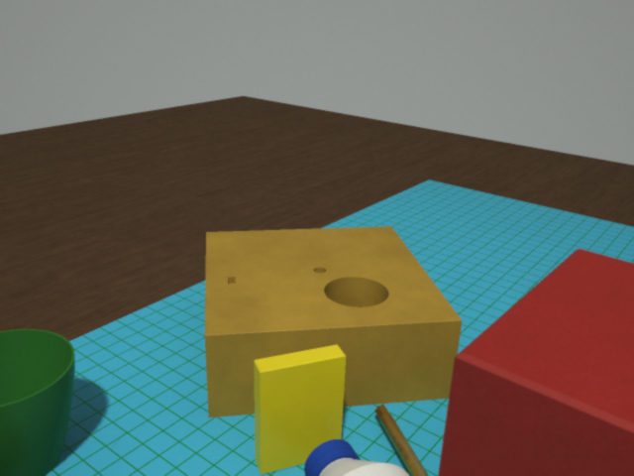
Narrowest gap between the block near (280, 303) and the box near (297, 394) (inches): 1.4
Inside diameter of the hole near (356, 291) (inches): 1.9
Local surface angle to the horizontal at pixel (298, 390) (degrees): 90
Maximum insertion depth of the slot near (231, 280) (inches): 0.2
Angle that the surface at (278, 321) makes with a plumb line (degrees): 90
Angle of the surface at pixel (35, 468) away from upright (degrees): 17
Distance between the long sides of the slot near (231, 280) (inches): 0.2
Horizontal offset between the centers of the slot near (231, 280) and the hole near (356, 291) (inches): 3.8
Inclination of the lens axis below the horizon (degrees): 23
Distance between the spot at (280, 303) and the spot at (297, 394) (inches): 3.5
